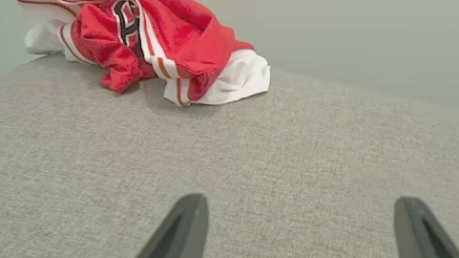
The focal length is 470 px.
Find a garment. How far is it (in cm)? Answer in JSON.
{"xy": [122, 27], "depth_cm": 38.3}
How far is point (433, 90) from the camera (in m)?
0.76
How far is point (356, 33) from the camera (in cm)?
73.4
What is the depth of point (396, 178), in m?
0.32
